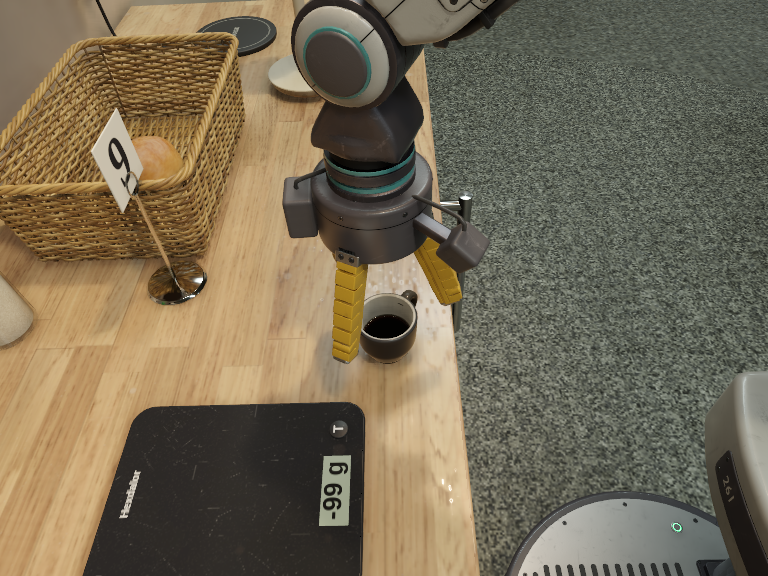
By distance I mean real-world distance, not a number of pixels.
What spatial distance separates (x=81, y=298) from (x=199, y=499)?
31.7 cm

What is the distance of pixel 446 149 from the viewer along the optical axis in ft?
7.770

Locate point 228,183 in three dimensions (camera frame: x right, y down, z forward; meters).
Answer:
(-0.219, -0.147, 0.794)

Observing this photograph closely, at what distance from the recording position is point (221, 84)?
0.726 metres

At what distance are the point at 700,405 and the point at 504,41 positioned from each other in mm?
2191

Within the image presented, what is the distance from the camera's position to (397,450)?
51.8cm

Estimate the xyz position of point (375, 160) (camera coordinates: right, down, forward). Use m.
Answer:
(-0.005, -0.081, 0.358)

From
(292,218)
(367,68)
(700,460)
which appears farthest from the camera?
(700,460)

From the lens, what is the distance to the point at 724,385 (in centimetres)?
157.3

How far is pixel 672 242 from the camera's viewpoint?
1951mm

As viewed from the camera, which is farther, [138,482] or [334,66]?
[138,482]

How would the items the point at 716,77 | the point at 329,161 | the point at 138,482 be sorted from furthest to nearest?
the point at 716,77 → the point at 138,482 → the point at 329,161

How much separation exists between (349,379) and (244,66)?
0.701m

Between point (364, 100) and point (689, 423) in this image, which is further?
point (689, 423)

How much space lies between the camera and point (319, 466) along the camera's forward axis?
0.492 meters

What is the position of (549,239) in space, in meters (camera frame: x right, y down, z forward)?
(0.582, -0.171, 1.986)

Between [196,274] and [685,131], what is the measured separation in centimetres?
236.3

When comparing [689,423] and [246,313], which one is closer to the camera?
[246,313]

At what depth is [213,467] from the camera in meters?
0.496

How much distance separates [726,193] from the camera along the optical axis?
6.917ft

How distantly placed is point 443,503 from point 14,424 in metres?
0.422

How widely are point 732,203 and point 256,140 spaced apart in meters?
1.907

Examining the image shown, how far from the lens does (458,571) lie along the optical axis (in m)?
0.448
